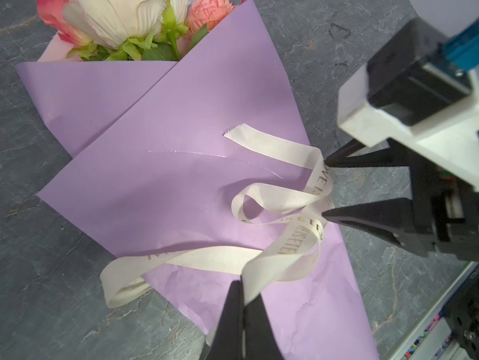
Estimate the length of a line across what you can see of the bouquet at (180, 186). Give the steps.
True size: about 26.1 cm
Edge pixels: (65, 217), (319, 150)
Size in the image = sqrt((319 - 65)^2 + (217 - 150)^2) = 263 px
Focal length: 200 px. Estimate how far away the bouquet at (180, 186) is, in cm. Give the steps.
Distance = focal length * true size / size in the image = 200 * 26.1 / 263 = 19.8 cm
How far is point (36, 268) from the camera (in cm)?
18.6
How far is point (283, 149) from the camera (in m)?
0.245
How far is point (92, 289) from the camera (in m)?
0.192
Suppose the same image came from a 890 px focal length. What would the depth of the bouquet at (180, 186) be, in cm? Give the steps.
Distance = focal length * true size / size in the image = 890 * 26.1 / 263 = 88.3 cm
